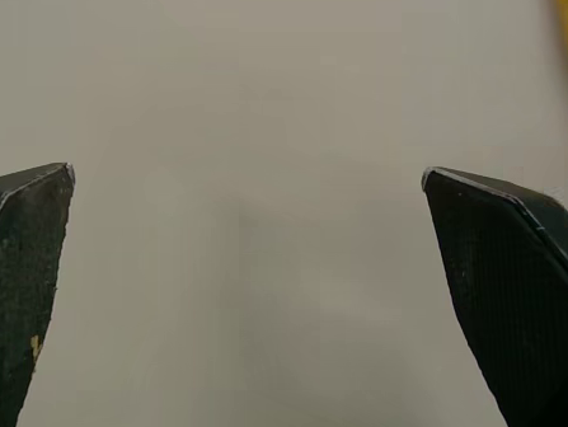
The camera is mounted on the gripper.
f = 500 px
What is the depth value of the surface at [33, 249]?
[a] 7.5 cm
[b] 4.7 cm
a
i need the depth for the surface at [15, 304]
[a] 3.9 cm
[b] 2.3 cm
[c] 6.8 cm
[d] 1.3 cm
c
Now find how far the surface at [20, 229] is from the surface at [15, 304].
1.1 cm
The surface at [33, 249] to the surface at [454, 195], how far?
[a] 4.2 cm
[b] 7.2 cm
b
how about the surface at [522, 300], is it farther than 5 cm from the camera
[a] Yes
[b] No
a
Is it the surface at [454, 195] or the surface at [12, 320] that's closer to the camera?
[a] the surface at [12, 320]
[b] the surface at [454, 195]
a
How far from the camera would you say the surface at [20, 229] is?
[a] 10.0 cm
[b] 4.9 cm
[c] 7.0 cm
c
